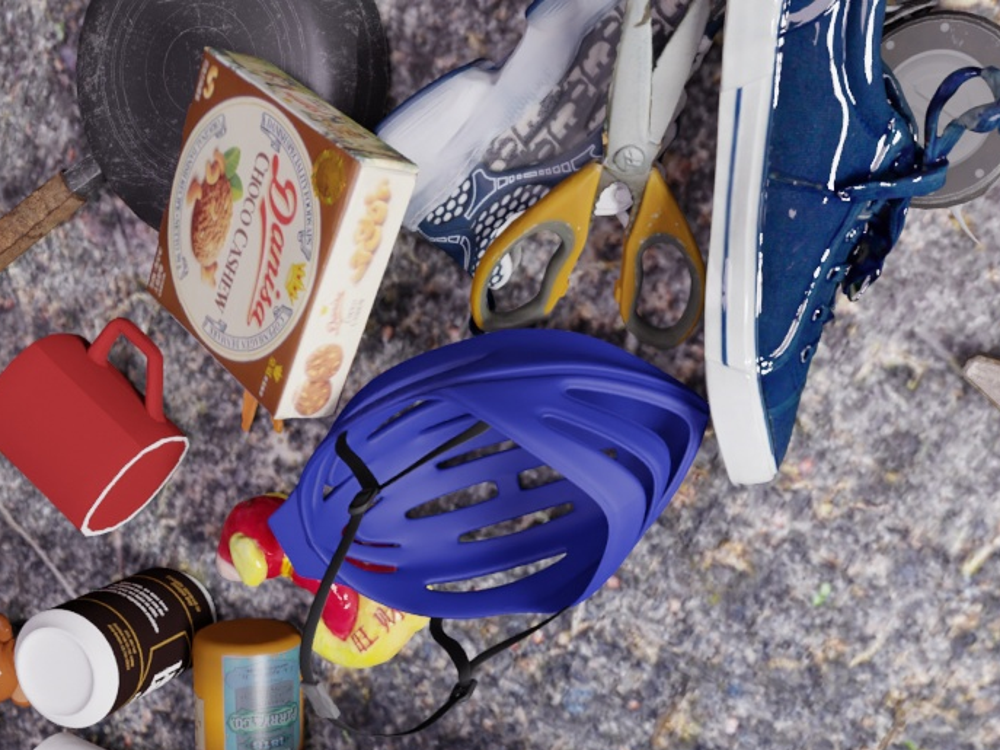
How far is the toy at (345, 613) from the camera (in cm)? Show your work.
Edges: (228, 513), (393, 657)
True span ≈ 13.2 cm
Apparent span = √((393 − 228)² + (657 − 513)²) = 219 px
Focal length ≈ 1340 px
Distance from the camera = focal length × true span / apparent span = 1340 × 13.2 / 219 = 80.8 cm
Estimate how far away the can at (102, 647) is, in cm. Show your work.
Edges: (20, 688), (213, 608)
True span ≈ 12.9 cm
Apparent span = √((213 − 20)² + (688 − 608)²) = 209 px
Distance from the camera = focal length × true span / apparent span = 1340 × 12.9 / 209 = 82.7 cm
